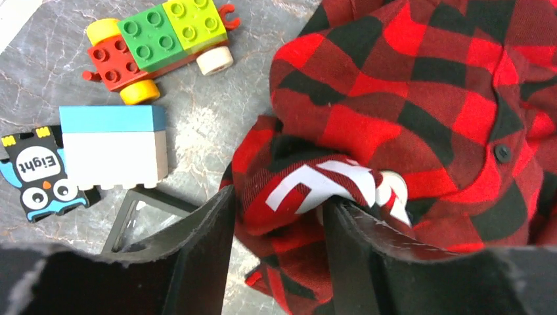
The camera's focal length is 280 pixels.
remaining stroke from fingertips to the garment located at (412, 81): 88 millimeters.
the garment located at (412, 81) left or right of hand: Right.
